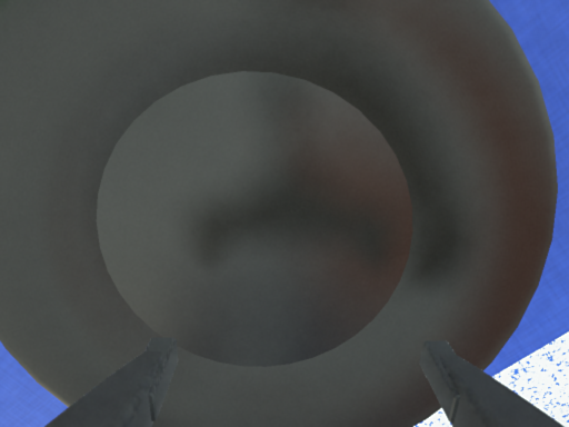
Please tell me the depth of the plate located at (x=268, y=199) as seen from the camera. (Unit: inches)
about 6.1 in
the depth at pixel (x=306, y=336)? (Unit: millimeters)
about 176 mm
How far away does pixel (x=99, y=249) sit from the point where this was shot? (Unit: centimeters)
about 16.1 cm
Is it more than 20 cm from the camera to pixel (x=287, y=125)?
no
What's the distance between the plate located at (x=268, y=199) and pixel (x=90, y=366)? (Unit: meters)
about 0.117 m
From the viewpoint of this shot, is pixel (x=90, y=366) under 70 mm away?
no
